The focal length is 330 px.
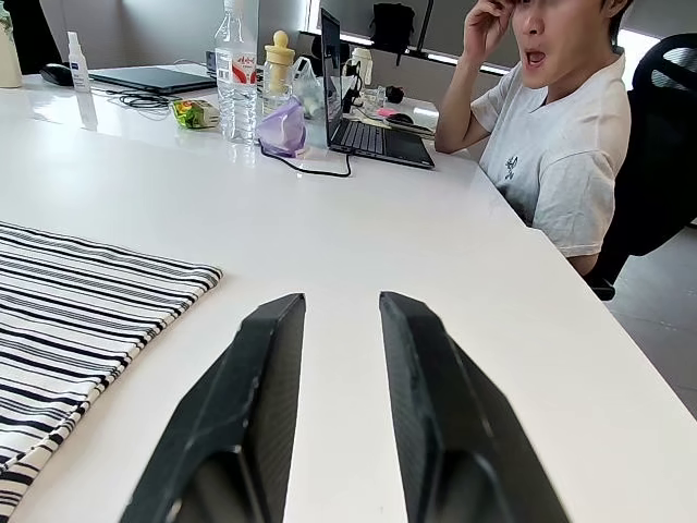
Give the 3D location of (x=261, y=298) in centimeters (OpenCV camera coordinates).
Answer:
(-7.5, 1.5, 29.2)

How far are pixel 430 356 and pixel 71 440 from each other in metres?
0.209

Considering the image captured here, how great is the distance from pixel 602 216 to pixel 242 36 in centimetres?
68.9

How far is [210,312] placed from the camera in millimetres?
266

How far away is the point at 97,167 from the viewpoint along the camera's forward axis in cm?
43.1

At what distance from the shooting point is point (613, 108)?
0.565m

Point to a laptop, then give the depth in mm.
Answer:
[365, 129], 875 mm

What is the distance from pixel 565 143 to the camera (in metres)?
0.584

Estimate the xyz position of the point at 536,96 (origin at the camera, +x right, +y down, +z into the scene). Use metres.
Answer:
(0.399, -0.388, 0.695)

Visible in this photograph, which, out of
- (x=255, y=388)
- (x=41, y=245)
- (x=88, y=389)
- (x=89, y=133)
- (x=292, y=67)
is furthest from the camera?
(x=292, y=67)

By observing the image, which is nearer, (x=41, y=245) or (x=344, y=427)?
(x=344, y=427)

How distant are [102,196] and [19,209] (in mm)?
75

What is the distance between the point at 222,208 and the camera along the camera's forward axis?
1.335ft

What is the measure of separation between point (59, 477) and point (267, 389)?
0.179 m

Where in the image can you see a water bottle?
[241,65]

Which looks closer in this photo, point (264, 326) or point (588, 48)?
point (264, 326)

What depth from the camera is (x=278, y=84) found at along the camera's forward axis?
810 millimetres

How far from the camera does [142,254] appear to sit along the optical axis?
0.991 ft

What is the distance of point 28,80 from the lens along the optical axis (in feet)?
2.279
